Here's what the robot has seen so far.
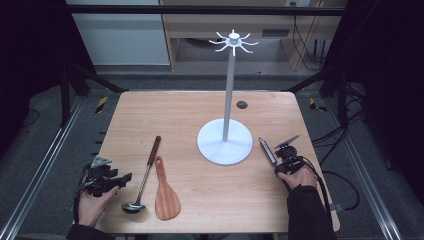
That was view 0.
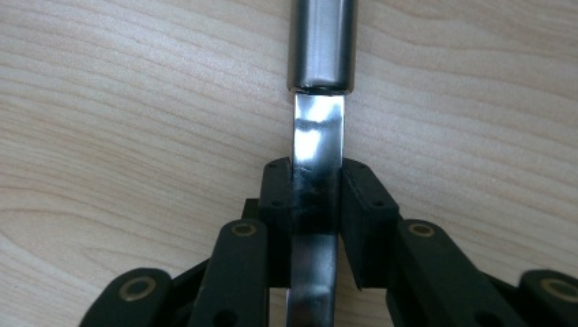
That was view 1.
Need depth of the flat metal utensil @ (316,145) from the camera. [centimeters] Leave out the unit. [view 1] 8.5
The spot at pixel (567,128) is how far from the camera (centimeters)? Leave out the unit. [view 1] 11.0
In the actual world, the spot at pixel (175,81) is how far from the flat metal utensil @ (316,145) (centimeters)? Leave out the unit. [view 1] 6.3
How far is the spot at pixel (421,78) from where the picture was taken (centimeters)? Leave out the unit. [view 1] 11.0
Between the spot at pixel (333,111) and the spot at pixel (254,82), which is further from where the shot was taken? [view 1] spot at pixel (254,82)
